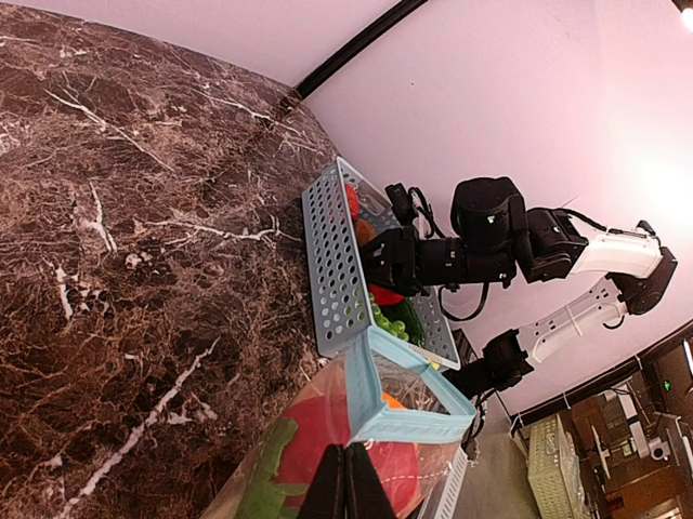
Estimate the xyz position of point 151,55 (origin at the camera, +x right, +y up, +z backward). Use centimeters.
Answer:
(-26.5, 29.3, -42.9)

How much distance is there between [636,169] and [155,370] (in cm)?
90.9

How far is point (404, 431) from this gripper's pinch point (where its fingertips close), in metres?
0.03

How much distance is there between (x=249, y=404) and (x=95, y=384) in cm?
13.2

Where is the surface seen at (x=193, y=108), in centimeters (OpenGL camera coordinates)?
(-19.5, 20.7, -45.0)

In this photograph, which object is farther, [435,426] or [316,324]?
[316,324]

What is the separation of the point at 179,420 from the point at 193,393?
0.03 meters

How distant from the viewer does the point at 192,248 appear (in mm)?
333

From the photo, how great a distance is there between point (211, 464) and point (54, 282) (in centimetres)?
17.1

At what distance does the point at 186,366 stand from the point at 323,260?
22.5 cm

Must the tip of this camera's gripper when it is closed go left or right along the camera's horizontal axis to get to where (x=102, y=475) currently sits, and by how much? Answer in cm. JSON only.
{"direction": "left", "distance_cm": 14.5}

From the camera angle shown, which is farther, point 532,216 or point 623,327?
point 623,327

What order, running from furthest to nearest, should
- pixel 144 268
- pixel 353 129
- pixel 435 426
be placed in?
pixel 353 129 > pixel 144 268 > pixel 435 426

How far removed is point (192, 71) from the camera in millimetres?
497

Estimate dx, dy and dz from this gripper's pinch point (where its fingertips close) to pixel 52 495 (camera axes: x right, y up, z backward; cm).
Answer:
(-16.3, -7.8, -4.4)

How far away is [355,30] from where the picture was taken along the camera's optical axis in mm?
789

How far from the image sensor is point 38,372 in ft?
0.56

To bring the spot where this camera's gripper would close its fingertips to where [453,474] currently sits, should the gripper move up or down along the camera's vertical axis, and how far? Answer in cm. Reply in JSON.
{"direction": "down", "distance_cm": 26.4}

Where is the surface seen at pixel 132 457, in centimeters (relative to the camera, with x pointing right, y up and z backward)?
(-13.1, -12.7, -19.1)

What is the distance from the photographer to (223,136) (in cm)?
47.7

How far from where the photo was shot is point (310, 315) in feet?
1.39

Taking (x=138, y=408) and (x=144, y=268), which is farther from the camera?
(x=144, y=268)

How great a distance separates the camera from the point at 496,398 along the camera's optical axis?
80.7 centimetres

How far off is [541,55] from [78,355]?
3.078 ft

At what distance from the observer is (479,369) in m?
0.61

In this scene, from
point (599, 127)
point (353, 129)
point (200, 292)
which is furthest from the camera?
point (353, 129)

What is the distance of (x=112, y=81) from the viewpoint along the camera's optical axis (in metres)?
0.34
